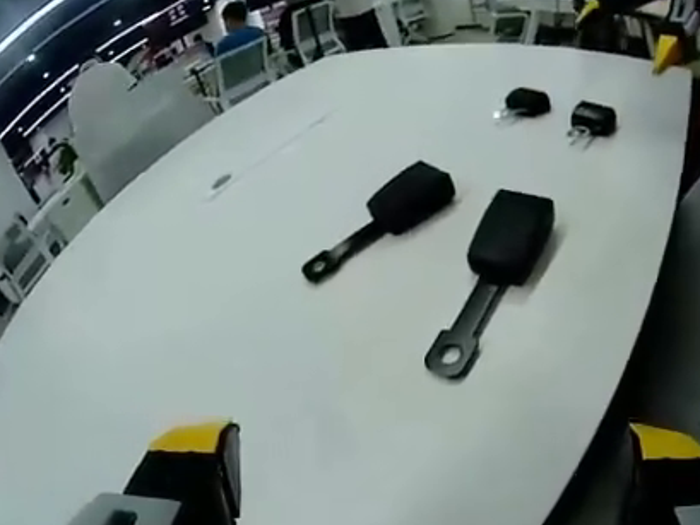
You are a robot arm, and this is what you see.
The nearer to the camera, of the spot at column 519, row 166 and the spot at column 160, row 394, is the spot at column 160, row 394.
The nearer to the camera, of the spot at column 348, row 24 and the spot at column 296, row 36, is the spot at column 296, row 36.
The nearer to the camera, of the spot at column 582, row 218 and the spot at column 194, row 21, is the spot at column 582, row 218.
The estimated depth of the spot at column 262, row 496 from the camera is twenty centimetres.
